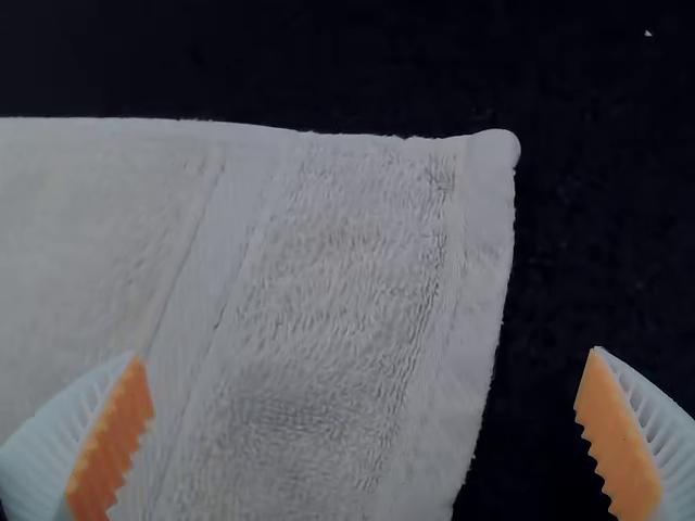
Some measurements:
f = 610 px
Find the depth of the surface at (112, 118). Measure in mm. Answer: 189 millimetres.
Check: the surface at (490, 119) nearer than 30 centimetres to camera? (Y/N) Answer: Y.
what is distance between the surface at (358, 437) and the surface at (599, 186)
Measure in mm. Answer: 87 millimetres.
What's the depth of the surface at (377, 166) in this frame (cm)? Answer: 15.6 centimetres.
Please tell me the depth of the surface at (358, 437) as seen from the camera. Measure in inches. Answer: 5.1 inches.
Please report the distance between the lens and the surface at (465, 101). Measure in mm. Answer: 161 millimetres.
